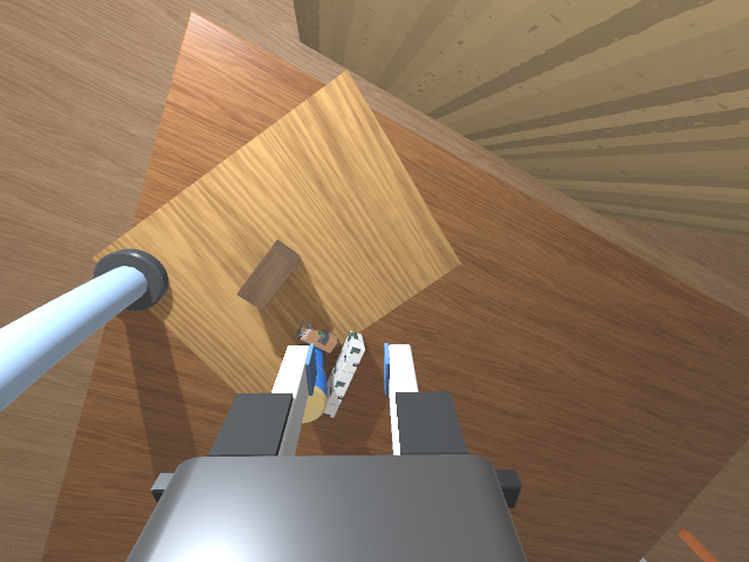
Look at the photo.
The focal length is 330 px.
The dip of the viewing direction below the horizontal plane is 69 degrees.
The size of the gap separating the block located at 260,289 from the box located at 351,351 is 5.7 in.
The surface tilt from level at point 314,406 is 0 degrees.
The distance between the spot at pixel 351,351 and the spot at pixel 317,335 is 2.5 in.
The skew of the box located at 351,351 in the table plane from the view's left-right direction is 66 degrees.
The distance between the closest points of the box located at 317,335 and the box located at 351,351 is 0.7 in.
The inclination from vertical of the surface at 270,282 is 90 degrees.
